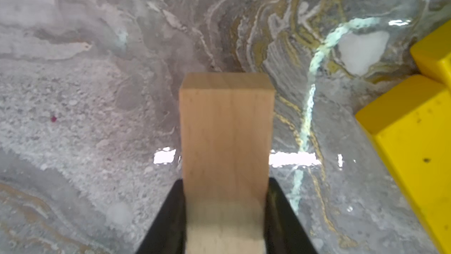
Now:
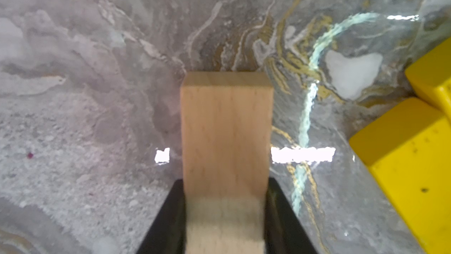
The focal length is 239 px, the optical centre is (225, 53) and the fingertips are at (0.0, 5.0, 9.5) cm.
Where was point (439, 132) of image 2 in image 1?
[442, 103]
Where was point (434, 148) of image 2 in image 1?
[436, 119]
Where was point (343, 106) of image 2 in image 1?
[350, 81]
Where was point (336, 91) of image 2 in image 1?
[345, 66]
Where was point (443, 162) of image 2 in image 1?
[444, 133]
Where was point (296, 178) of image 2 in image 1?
[303, 150]
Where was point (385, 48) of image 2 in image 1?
[392, 26]
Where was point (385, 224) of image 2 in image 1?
[387, 200]
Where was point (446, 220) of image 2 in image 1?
[446, 191]
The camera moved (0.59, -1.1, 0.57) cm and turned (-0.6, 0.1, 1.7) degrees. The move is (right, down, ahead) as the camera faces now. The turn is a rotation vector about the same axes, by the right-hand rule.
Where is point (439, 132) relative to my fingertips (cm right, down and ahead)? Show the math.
In image 1: (442, 103)
Lens distortion: small
Without the rotation = (442, 103) rotated by (0.6, -0.1, -1.7) degrees = (442, 94)
Parallax in y = 94 − 132 = -38 px
Pixels from centre = 94 − 53 = 41 px
Depth = (focal length × move down − pixels from centre × move ahead) / parallax = (239 × (-1.1) − 41 × 0.57) / (-38) = (-262.9 − 23.37) / (-38) = -286.27 / (-38) = 7.5 cm
Right of the camera ≈ 6.8 cm
Down from the camera ≈ 2.3 cm
From the fingertips = (right, down, depth) − fingertips = (6.8, 2.3, 7.5) − (0.0, 5.0, 9.5) = (6.8, -2.7, -2.0) cm
Between the fingers? no
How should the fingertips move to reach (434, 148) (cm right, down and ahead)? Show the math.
In image 1: (436, 119)
Lens distortion: small
Without the rotation = (436, 119) rotated by (0.6, -0.1, -1.7) degrees = (437, 110)
Parallax in y = 110 − 148 = -38 px
Pixels from centre = 110 − 53 = 57 px
Depth = (focal length × move down − pixels from centre × move ahead) / parallax = (239 × (-1.1) − 57 × 0.57) / (-38) = (-262.9 − 32.49) / (-38) = -295.39 / (-38) = 7.8 cm
Right of the camera ≈ 6.8 cm
Down from the camera ≈ 2.9 cm
From the fingertips = (right, down, depth) − fingertips = (6.8, 2.9, 7.8) − (0.0, 5.0, 9.5) = (6.8, -2.1, -1.7) cm
Between the fingers? no
